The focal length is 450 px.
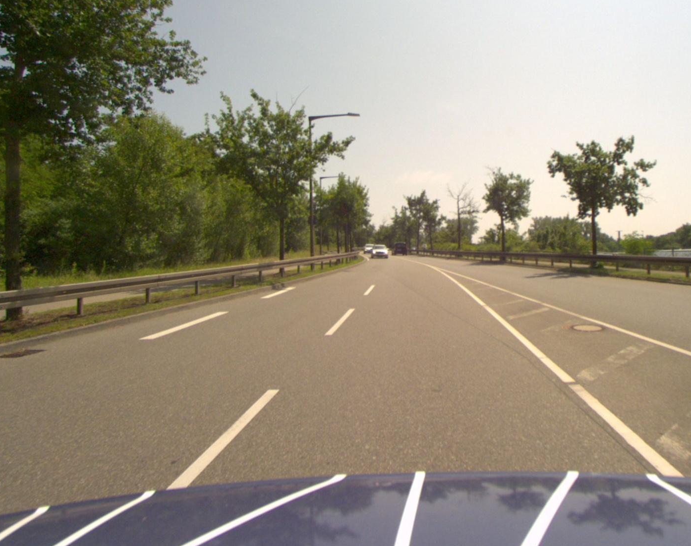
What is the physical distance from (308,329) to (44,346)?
174 inches

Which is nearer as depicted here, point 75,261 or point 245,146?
point 245,146

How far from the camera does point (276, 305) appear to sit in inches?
519

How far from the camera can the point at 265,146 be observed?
66.5ft

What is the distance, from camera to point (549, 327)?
26.6 feet

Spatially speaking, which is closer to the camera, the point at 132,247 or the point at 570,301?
the point at 570,301

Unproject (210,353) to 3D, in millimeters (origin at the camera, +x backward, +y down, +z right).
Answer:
(-7916, 1275, -2092)

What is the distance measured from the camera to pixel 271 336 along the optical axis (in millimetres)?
8933

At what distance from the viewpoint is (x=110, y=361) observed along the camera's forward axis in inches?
304

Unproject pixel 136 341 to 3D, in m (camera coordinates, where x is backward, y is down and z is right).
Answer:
(-9.41, 1.25, -3.81)

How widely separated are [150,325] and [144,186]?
14.5 metres

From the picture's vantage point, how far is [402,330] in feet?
28.6

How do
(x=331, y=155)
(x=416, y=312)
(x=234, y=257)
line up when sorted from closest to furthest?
(x=416, y=312), (x=331, y=155), (x=234, y=257)

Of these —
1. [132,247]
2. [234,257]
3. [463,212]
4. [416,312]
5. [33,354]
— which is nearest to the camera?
[33,354]

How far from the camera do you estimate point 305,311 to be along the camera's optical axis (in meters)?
11.9

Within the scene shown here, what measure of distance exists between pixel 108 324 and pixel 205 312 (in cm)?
253

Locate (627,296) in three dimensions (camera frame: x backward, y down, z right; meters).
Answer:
(-11.55, 0.66, 7.95)

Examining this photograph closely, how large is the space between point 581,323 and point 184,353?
7.15 meters

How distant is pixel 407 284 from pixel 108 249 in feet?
42.4

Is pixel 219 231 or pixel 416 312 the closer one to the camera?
pixel 416 312

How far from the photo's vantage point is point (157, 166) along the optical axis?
22079 millimetres

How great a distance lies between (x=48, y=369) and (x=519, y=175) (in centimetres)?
3106

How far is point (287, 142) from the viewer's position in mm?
20485
